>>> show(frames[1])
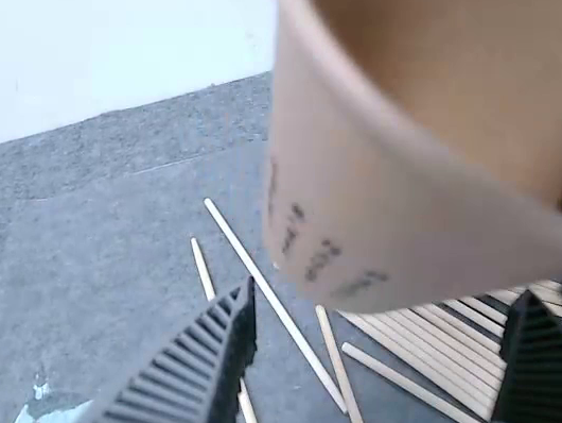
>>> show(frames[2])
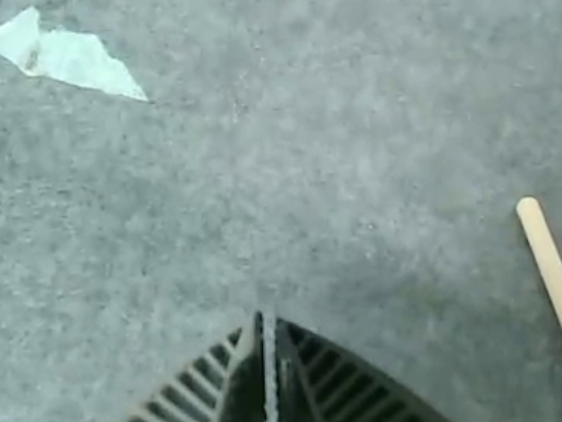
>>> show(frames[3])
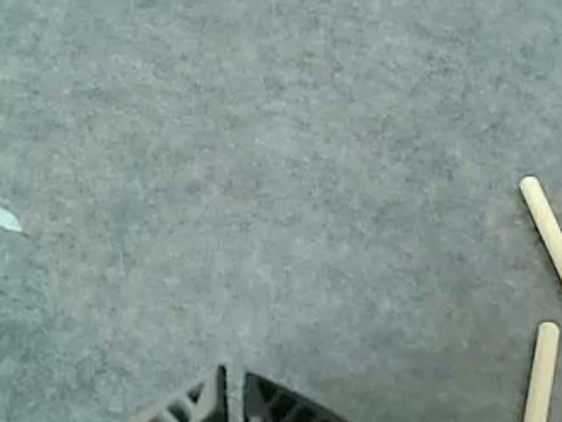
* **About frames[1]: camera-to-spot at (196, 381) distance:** 93 millimetres
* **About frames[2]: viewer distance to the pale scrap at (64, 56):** 165 millimetres
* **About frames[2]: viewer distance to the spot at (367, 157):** 163 millimetres
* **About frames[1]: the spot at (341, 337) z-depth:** 250 millimetres
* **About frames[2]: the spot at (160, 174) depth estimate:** 161 millimetres
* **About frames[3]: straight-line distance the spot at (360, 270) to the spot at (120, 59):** 77 millimetres
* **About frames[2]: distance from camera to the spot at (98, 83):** 164 millimetres
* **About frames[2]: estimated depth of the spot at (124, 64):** 166 millimetres
